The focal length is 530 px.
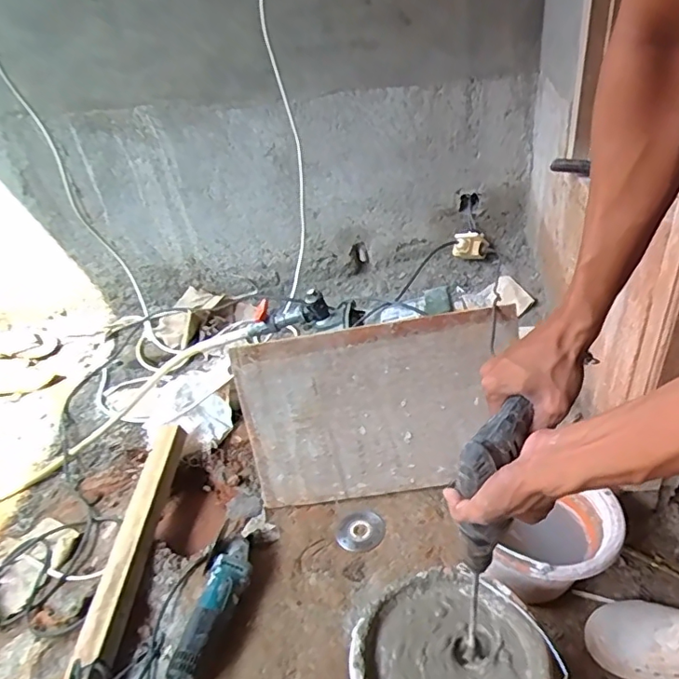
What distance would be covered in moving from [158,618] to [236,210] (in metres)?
1.06

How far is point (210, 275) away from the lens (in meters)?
1.67

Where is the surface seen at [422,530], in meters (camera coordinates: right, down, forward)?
(0.158, 0.363, 0.977)

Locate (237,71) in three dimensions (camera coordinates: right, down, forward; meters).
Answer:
(-0.248, -0.654, 1.328)

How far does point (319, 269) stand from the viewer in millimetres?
1629

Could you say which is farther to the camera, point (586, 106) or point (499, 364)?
point (586, 106)

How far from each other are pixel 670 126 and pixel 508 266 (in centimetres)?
112.4

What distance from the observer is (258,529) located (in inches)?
40.37

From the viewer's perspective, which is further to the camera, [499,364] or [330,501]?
[330,501]

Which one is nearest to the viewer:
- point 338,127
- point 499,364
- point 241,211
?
point 499,364

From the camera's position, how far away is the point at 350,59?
4.223 feet

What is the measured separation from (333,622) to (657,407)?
70.7 cm

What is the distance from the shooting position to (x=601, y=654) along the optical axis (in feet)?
2.42

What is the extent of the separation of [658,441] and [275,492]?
2.820 feet

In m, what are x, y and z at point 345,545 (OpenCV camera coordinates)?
(0.011, 0.391, 0.983)

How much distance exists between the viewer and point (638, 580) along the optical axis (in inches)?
33.66

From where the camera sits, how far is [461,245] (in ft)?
4.90

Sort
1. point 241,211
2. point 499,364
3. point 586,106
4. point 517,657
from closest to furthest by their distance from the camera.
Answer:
point 499,364, point 517,657, point 586,106, point 241,211

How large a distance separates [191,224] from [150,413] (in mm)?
551

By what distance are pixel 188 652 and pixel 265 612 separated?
140 mm

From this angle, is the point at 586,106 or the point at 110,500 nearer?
the point at 586,106

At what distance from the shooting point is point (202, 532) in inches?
42.59

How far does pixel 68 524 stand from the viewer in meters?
1.12
